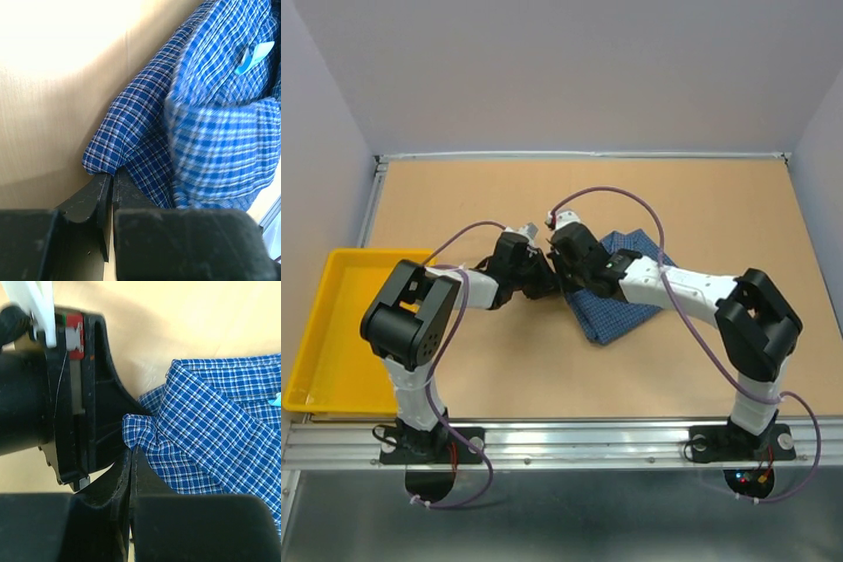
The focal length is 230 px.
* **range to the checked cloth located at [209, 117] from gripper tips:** 6.7 centimetres
